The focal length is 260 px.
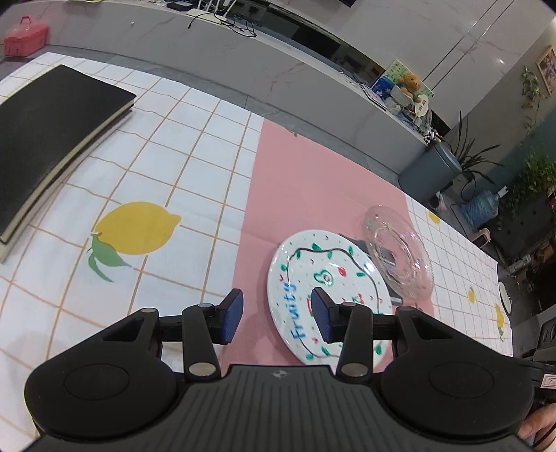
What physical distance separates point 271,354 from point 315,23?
4.992 ft

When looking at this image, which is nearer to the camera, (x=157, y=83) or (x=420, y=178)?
(x=157, y=83)

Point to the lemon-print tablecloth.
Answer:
(139, 226)

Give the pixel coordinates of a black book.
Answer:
(45,136)

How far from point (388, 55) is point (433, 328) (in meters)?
1.64

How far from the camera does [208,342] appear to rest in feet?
0.24

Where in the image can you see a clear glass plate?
(400, 256)

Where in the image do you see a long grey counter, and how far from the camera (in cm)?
(243, 70), 108.8 cm

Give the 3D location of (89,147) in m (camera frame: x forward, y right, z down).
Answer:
(0.184, -0.176, -0.079)

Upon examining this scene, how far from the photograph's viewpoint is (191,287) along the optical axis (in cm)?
18.0

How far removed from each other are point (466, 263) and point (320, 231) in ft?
1.51

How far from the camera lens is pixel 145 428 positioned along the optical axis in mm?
36

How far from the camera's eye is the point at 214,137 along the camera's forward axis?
0.28 m

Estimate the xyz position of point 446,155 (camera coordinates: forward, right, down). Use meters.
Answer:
(1.232, 0.974, -0.447)

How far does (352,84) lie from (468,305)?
1296mm

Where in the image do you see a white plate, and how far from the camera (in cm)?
[325,278], 24.1 cm

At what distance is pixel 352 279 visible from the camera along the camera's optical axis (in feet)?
0.85

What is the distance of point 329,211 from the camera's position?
0.31 meters

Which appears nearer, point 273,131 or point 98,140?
point 98,140

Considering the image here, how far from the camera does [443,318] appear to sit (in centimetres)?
32.2

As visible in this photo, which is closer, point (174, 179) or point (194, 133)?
point (174, 179)

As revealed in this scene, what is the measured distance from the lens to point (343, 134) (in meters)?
1.39
